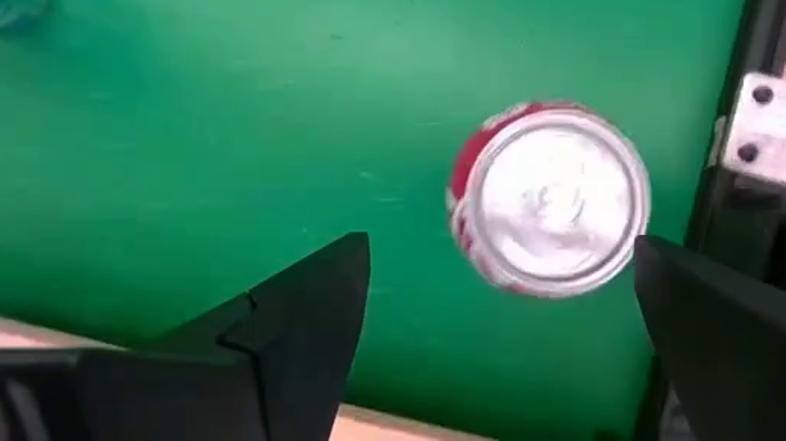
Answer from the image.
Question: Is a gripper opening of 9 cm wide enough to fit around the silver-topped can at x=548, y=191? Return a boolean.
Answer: true

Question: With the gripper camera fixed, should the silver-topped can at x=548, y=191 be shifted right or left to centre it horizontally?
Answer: left

